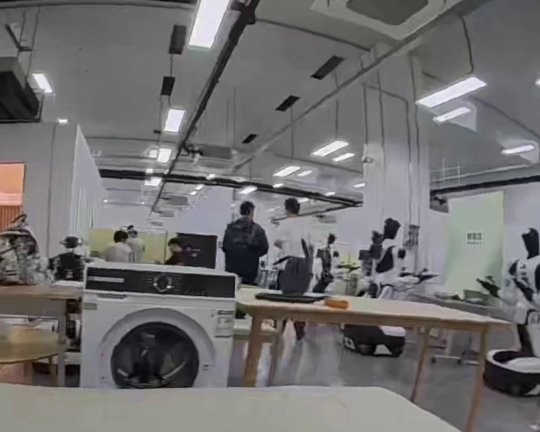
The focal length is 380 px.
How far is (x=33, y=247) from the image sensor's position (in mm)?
1452

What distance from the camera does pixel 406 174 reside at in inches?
279.82

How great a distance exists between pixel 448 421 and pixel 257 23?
668.9 centimetres

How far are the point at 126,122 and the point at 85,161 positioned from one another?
7.162 feet

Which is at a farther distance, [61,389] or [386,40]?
[386,40]

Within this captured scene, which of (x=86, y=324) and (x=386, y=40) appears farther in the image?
(x=386, y=40)

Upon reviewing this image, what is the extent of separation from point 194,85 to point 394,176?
196.84 inches

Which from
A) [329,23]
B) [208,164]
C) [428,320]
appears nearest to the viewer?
[428,320]

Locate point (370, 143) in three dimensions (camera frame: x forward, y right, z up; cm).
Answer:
(751.5, 201.4, 145.8)

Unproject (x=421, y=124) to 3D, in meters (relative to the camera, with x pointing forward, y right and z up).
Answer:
(7.338, 3.050, 1.879)

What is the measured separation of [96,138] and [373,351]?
24.746ft

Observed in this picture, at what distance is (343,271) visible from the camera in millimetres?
7043

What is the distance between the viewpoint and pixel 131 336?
1337 millimetres

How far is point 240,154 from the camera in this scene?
951.4 centimetres

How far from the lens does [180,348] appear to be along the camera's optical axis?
1439 millimetres

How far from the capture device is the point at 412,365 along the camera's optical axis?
13.303 ft

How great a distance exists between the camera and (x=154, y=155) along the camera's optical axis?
28.964ft

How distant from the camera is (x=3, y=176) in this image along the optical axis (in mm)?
5552

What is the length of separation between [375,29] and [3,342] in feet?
13.642

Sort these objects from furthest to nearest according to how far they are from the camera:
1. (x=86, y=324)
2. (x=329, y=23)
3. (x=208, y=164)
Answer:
1. (x=208, y=164)
2. (x=329, y=23)
3. (x=86, y=324)

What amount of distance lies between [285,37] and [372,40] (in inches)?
64.95

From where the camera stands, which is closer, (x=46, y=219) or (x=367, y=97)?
(x=46, y=219)

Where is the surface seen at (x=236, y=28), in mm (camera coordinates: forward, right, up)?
(4390, -249, 2280)
